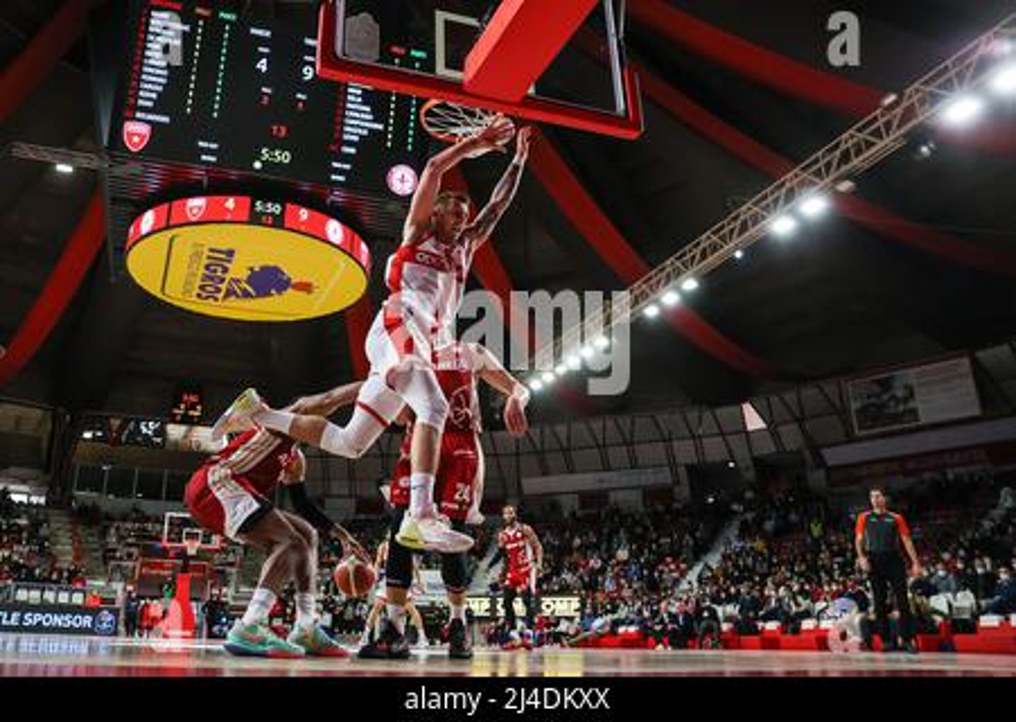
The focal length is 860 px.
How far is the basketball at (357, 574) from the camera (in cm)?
546.5
